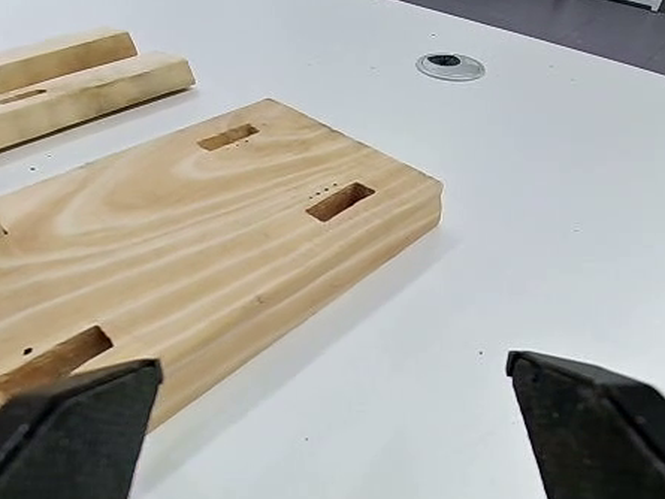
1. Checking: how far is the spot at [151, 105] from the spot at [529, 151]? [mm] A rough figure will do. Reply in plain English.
Straight line: 261 mm.
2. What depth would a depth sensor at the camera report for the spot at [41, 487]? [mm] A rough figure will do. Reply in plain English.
It's 60 mm away.
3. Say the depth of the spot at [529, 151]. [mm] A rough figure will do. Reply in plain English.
297 mm, roughly.
